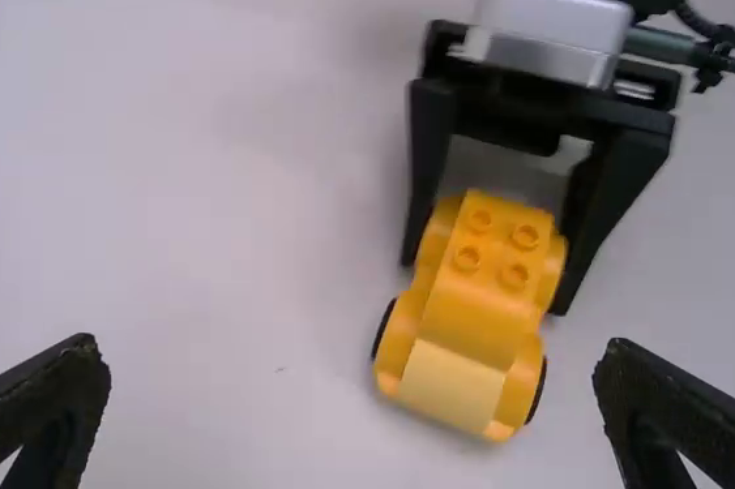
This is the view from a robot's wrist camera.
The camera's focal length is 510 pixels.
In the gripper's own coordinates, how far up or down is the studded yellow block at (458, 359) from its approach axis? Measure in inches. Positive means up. -2.2
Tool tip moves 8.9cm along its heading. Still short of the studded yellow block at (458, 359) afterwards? No
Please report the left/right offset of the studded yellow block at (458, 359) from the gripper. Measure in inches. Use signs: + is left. -1.5
